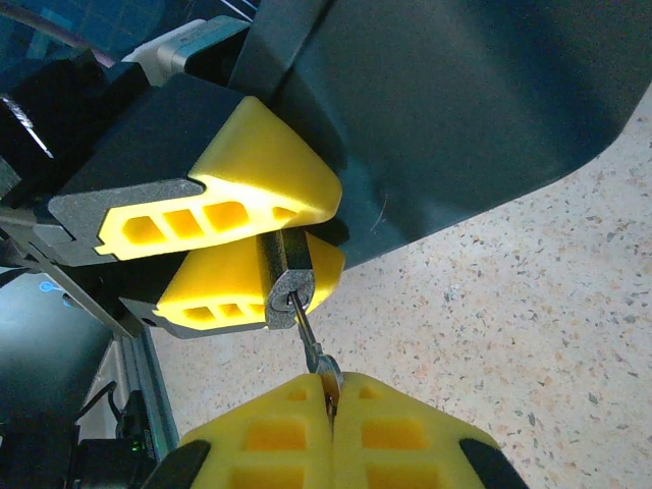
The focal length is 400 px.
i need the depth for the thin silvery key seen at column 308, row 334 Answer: 0.098 meters
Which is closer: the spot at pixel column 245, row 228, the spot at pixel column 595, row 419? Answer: the spot at pixel column 245, row 228
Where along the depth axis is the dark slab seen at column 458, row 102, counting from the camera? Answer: 0.080 meters
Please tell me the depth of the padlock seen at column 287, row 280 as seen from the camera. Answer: 0.106 meters
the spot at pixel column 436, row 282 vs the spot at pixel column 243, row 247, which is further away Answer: the spot at pixel column 436, row 282
